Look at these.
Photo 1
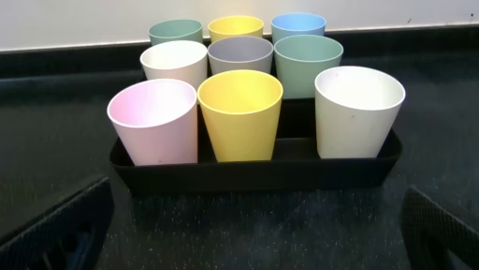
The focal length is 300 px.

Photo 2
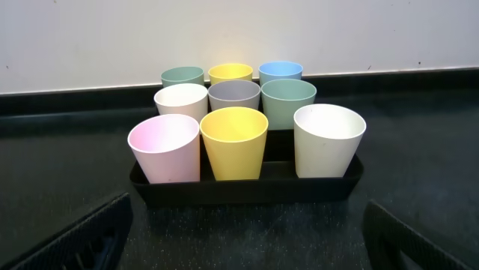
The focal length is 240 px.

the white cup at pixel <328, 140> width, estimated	6.7 cm
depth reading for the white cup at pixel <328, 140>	24.4 cm
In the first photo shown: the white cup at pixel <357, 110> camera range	24.2 cm
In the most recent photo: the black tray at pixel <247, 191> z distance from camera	27.5 cm
